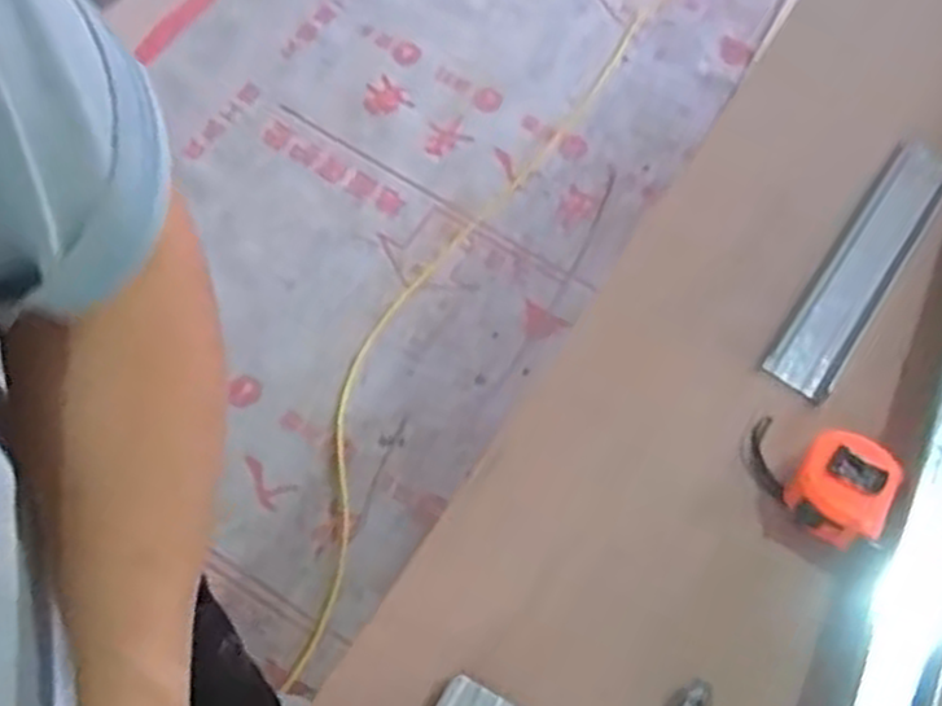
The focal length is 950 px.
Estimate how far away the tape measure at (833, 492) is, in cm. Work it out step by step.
Endpoints: (744, 445), (894, 505)
Physical size ≈ 10.6 cm
Size in pixels = √((894 − 744)² + (505 − 445)²) = 162 px
Distance from the camera = focal length × physical size / size in pixels = 950 × 10.6 / 162 = 62.2 cm
